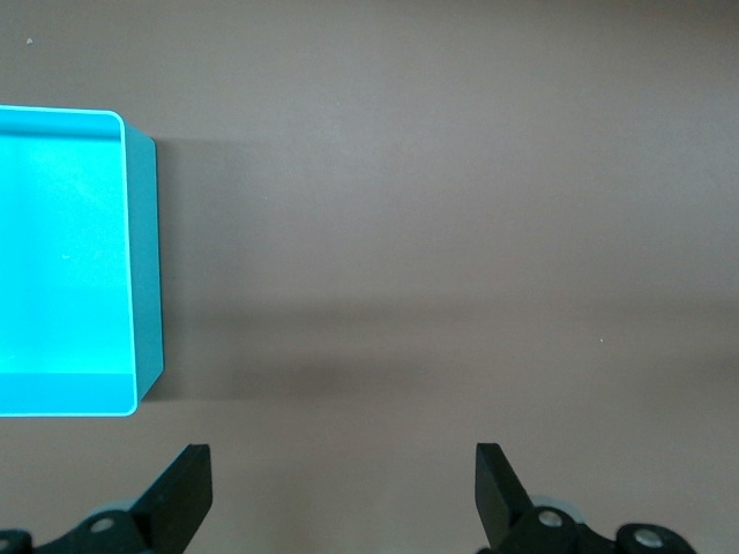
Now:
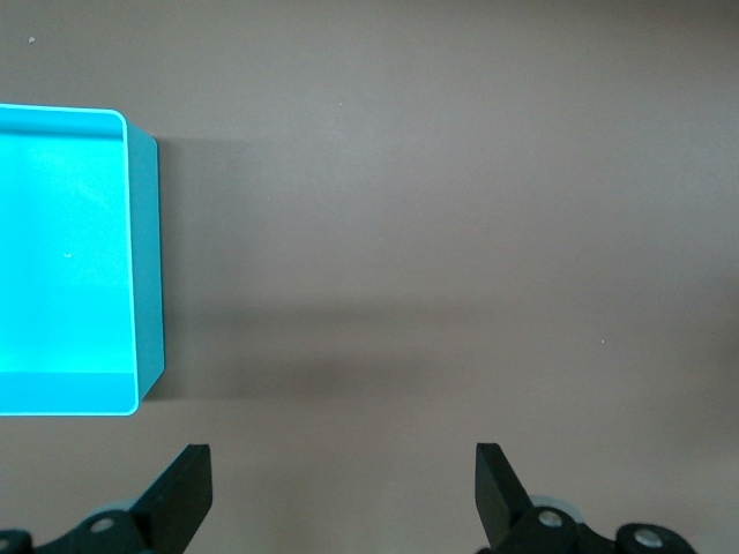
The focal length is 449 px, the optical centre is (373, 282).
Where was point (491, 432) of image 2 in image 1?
[491, 431]
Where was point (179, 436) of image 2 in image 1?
[178, 437]
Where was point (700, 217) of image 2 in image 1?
[698, 216]
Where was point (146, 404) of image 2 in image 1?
[144, 405]
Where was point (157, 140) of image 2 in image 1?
[155, 141]
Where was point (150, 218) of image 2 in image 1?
[149, 219]
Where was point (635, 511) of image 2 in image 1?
[635, 511]
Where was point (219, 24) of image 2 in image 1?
[217, 25]
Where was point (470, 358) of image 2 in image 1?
[469, 358]
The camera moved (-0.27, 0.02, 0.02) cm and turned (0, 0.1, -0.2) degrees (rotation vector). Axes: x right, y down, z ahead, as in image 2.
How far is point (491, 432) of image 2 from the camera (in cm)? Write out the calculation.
Same point in image 1: (491, 431)
Lens distortion: small
Corrected for the turn = (491, 431) rotated by (0, -0.1, 0.2) degrees = (490, 431)
Parallax in x = 490 − 491 = -1 px, too small to triangulate
Depth by eye ≈ 63.3 cm
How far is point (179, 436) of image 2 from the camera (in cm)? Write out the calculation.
Same point in image 1: (178, 437)
Lens distortion: small
Corrected for the turn = (178, 437) rotated by (0, -0.1, 0.2) degrees = (177, 436)
Parallax in x = 177 − 179 = -2 px, too small to triangulate
Depth by eye ≈ 59.7 cm
